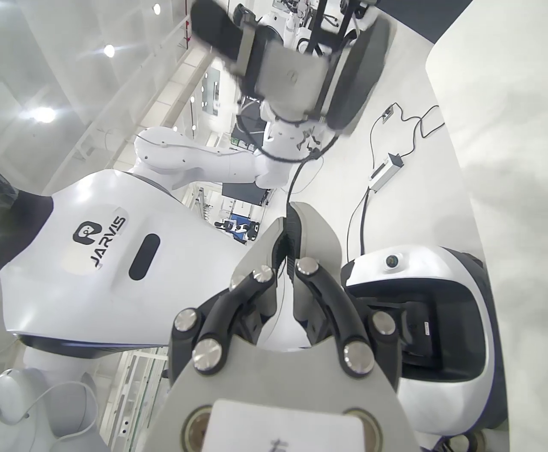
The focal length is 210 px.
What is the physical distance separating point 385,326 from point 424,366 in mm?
796

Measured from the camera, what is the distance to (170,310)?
30.0 cm

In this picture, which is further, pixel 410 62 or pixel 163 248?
pixel 410 62

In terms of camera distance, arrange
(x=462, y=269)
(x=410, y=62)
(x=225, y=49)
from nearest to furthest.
(x=225, y=49)
(x=462, y=269)
(x=410, y=62)

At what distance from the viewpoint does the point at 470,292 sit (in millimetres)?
540

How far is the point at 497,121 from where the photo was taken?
269mm

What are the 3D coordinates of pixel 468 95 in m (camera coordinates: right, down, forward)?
(0.296, -0.190, 0.320)

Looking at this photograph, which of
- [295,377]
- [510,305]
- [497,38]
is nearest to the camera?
[295,377]

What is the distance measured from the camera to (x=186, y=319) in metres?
0.070

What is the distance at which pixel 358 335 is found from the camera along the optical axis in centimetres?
6.3

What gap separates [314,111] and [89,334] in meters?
0.377

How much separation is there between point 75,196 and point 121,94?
5205mm

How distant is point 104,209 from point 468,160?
0.532m

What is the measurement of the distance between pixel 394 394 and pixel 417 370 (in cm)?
78.6

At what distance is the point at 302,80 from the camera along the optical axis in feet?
0.510

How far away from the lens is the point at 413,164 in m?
1.243

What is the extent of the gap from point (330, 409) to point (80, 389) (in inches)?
17.48

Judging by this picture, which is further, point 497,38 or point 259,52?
point 497,38

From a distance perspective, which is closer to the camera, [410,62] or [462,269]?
[462,269]

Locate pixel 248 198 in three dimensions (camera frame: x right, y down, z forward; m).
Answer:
(-0.678, -0.301, 4.074)

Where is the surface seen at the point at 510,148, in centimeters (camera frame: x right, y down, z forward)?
(28.3, -8.2, 24.7)

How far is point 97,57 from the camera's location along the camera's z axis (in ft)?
10.342

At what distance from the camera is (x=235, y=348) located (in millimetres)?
61
